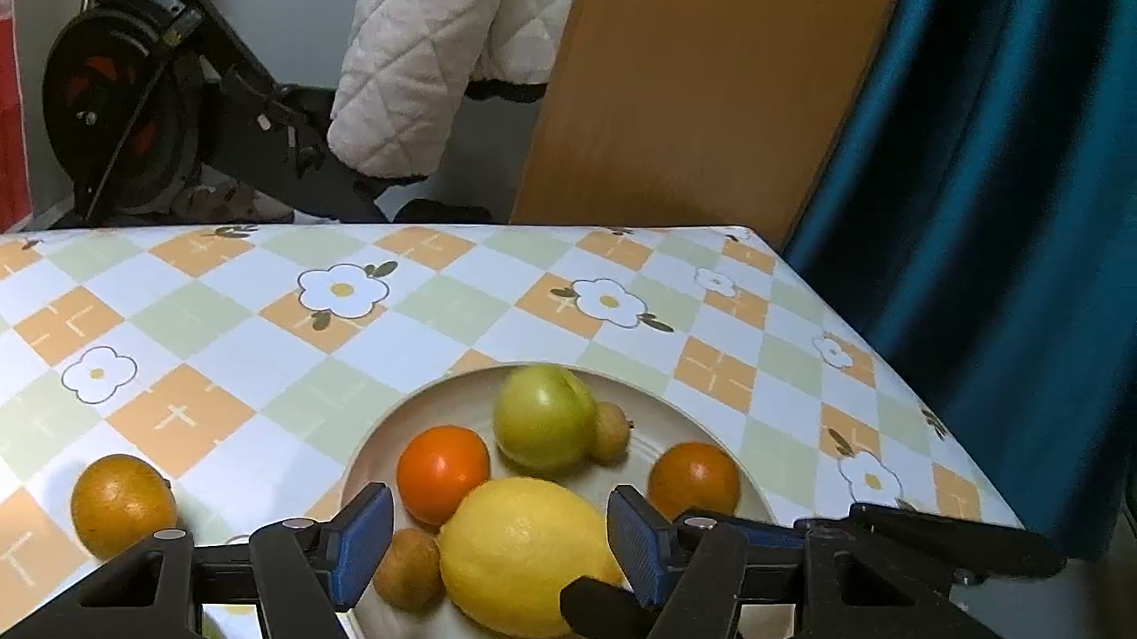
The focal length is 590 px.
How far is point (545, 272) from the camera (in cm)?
41.9
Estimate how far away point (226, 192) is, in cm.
116.5
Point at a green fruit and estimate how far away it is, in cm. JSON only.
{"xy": [543, 410], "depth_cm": 25.3}
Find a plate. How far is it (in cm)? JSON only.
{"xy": [461, 399], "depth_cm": 27.6}
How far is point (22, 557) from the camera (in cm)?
17.4
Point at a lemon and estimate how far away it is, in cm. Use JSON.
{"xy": [521, 537], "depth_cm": 18.9}
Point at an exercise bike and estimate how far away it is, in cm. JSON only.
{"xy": [134, 106], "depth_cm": 89.4}
